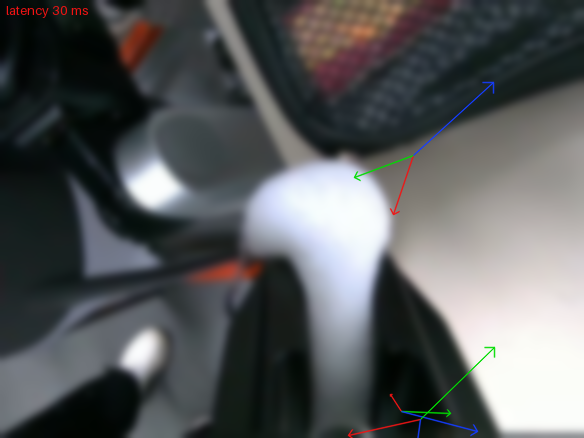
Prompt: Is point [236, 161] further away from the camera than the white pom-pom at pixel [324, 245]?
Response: yes

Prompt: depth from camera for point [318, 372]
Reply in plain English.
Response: The distance between the lens and point [318, 372] is 6.6 centimeters.

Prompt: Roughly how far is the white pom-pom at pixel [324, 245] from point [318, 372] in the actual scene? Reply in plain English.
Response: Taking depth into account, the white pom-pom at pixel [324, 245] and point [318, 372] are 2.3 centimeters apart.

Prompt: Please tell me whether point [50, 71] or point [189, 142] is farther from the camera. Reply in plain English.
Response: When point [50, 71] and point [189, 142] are compared by camera distance, the farther is point [189, 142].

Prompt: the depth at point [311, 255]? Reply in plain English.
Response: The distance between the lens and point [311, 255] is 6.9 centimeters.

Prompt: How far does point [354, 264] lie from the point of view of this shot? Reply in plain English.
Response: From the viewpoint of this photo, point [354, 264] is 6.7 centimeters away.

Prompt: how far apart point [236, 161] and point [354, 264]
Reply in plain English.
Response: The direct distance between point [236, 161] and point [354, 264] works out to 26.5 centimeters.

